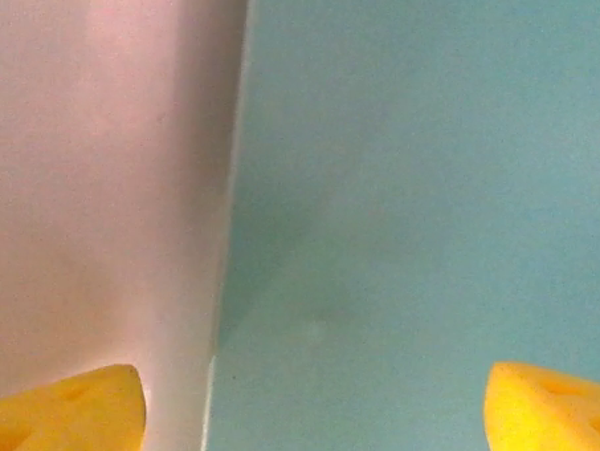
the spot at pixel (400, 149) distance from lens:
12 cm
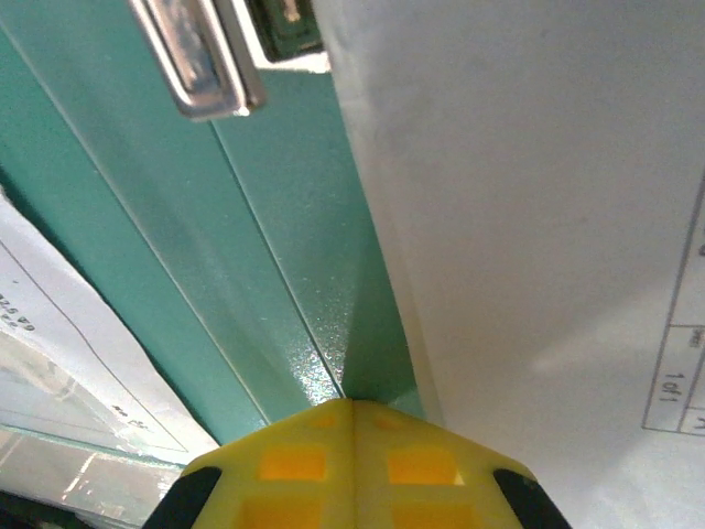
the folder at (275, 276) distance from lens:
7 cm
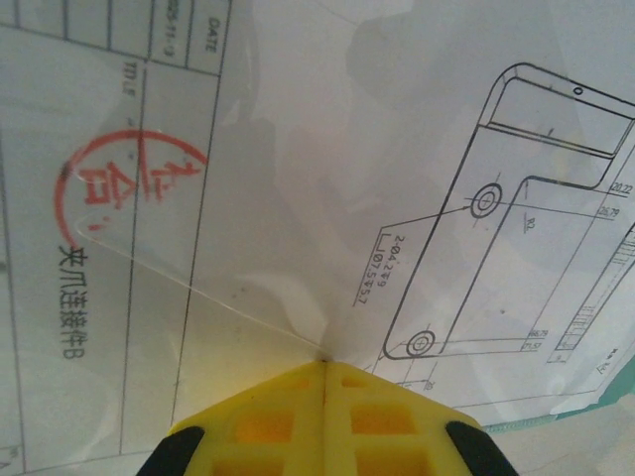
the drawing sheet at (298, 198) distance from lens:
7 cm
